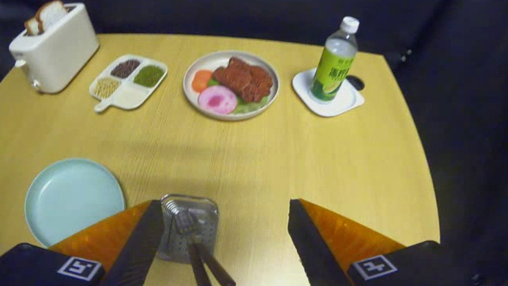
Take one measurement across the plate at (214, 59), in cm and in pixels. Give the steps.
Actual size ≈ 20.2 cm
Opposite edges: (182, 85), (279, 85)
Size in the image = 279 − 182 = 97 px
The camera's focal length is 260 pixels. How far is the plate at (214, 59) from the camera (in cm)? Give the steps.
Distance = focal length × actual size ÷ size in the image = 260 × 20.2 ÷ 97 = 54.1 cm
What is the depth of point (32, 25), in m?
0.457
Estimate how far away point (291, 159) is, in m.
0.426
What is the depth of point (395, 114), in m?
0.485
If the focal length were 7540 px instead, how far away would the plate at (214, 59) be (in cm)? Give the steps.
Distance = focal length × actual size ÷ size in the image = 7540 × 20.2 ÷ 97 = 1570.2 cm
